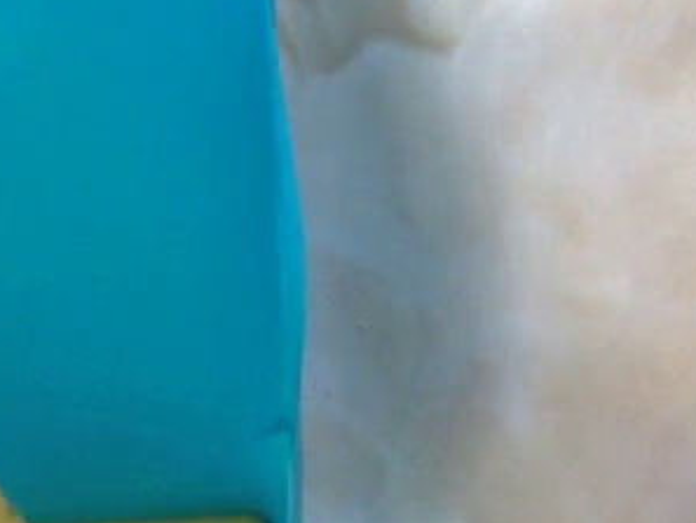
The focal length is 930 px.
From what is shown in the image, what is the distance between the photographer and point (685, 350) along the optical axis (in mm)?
105

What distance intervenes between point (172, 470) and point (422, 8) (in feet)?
0.26

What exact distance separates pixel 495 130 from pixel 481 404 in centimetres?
4.0

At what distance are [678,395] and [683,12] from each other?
4.3 centimetres

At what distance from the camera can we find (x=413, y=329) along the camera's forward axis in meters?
0.14

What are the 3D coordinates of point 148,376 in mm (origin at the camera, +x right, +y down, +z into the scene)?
(-29, 17, 137)

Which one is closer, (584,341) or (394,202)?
(584,341)

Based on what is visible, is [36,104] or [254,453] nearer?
[36,104]

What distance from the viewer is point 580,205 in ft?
0.37

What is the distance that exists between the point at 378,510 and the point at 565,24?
0.09m

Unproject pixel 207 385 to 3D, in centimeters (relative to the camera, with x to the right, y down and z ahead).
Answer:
(-2.1, 1.9, 13.9)

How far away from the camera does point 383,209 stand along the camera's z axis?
145mm

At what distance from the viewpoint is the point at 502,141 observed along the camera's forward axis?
4.83 inches

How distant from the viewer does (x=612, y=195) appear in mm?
110

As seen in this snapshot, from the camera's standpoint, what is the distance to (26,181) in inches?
4.81

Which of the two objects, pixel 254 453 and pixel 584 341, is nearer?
pixel 584 341

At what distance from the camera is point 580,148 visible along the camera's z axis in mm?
113

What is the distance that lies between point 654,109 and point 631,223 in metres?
0.01

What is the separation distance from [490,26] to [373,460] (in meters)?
0.08

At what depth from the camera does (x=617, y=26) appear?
10.6 cm

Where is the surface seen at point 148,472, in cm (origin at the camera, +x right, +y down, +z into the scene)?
(-3.2, 3.4, 14.6)
